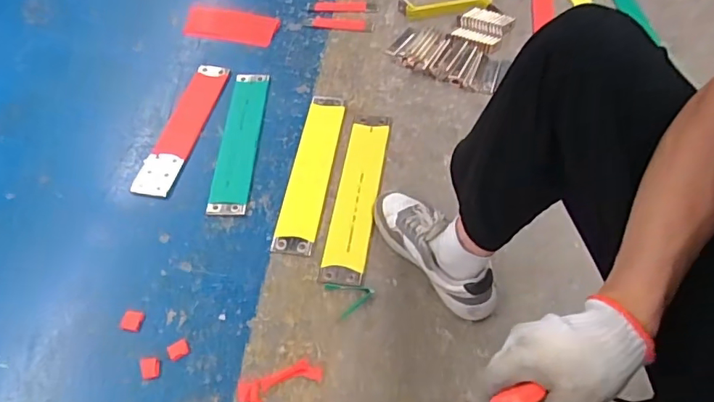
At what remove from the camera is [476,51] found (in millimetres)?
1174

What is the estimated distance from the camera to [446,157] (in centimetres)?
104.0

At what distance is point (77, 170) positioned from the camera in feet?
3.413

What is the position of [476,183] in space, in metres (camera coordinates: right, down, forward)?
(0.170, -0.024, 0.731)

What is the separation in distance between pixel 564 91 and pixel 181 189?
75.9 cm

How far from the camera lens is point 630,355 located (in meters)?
0.388

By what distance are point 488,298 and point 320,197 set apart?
37.5cm

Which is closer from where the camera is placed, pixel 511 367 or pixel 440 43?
pixel 511 367

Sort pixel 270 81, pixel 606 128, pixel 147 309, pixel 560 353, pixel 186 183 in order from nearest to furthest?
1. pixel 560 353
2. pixel 606 128
3. pixel 147 309
4. pixel 186 183
5. pixel 270 81

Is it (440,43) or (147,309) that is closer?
(147,309)

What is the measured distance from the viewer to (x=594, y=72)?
55.4 centimetres

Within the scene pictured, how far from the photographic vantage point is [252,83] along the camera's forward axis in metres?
1.193

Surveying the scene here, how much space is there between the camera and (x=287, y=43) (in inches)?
49.58

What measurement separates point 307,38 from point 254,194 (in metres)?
0.474

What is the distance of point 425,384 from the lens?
808 millimetres

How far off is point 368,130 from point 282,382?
0.537m

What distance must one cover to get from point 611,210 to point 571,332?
267mm

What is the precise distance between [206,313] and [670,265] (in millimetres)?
719

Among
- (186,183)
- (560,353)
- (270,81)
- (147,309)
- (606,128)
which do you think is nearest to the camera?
(560,353)

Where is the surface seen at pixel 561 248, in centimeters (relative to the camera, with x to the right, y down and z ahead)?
(36.5, 8.5, 91.4)

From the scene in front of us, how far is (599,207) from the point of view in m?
0.615

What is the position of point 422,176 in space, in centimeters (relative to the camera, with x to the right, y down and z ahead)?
(13.1, -4.8, 102.2)
